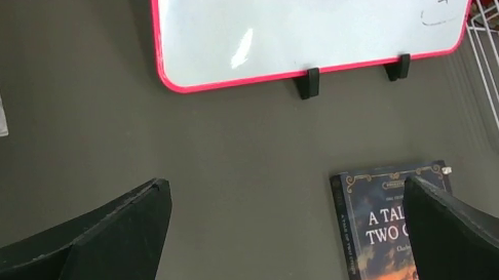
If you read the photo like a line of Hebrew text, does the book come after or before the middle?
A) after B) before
B
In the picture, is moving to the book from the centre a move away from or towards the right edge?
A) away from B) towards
B
